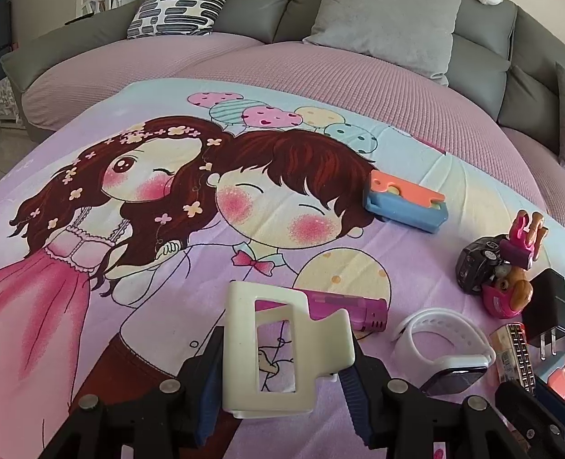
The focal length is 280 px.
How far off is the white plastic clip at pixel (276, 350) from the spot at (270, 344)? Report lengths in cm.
0.4 centimetres.
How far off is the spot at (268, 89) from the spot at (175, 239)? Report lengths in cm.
28.7 centimetres.
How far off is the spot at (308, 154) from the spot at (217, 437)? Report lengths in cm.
21.8 centimetres.
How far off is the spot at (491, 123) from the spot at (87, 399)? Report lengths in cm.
81.1 centimetres.
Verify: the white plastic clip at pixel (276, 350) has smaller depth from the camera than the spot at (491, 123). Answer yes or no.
Yes.
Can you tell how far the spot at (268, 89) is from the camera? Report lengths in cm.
36.2 centimetres.
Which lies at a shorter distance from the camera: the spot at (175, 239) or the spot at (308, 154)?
The spot at (175, 239).
